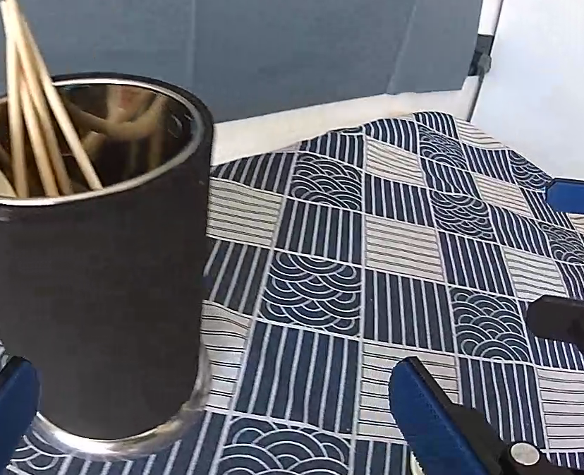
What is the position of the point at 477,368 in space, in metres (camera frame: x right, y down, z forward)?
(0.140, 0.094, 0.291)

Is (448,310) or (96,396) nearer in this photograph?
(96,396)

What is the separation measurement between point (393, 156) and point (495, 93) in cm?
49.2

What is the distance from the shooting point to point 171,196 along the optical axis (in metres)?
0.128

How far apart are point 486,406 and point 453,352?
1.95 inches

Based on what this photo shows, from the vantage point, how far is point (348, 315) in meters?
0.310

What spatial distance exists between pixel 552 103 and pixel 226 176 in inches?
27.62

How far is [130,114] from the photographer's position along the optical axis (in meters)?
0.181

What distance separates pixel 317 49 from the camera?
1.651ft

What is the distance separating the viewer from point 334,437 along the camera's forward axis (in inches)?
9.20

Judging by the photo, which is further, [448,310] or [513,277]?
[513,277]

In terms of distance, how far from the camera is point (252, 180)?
1.361 ft

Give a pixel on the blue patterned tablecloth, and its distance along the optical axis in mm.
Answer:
[319, 289], 324 mm

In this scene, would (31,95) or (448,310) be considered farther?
(448,310)

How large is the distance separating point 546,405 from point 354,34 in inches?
18.75

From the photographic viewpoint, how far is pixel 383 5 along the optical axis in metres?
0.527

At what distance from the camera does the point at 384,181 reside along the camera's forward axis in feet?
1.524

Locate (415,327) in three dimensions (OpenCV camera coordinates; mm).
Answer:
(94, 66, 312)
